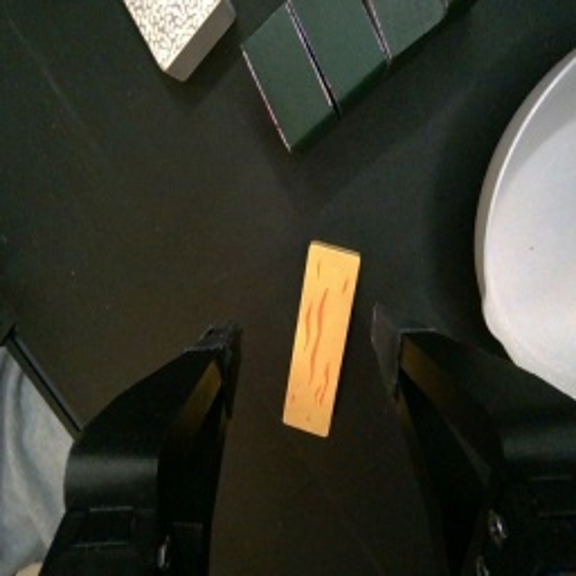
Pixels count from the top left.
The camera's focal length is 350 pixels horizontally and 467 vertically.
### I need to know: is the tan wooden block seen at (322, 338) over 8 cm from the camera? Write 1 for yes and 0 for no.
1

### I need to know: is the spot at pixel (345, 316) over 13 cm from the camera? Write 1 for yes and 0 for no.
1

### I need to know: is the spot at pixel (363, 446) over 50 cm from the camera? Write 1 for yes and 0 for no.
0

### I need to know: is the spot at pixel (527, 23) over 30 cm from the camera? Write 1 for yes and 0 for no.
0

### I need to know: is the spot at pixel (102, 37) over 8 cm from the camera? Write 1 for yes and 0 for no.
1

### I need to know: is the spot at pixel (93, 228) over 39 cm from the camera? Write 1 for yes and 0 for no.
0

